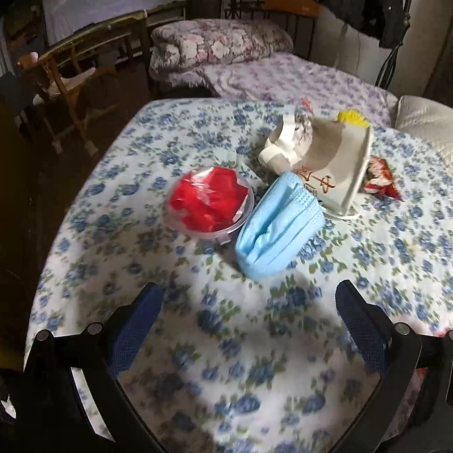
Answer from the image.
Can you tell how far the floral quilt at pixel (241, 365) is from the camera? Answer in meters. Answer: That's 0.106 m.
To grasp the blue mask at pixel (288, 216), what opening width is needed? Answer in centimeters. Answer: About 3.6 cm across.
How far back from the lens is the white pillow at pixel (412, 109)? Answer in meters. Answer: About 0.571 m from the camera.
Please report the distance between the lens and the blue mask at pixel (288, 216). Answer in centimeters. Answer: The depth is 12.1 cm.
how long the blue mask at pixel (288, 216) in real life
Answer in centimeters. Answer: Approximately 6.1 cm.
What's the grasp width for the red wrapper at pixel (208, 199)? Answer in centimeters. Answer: I'd say 4.6 cm.
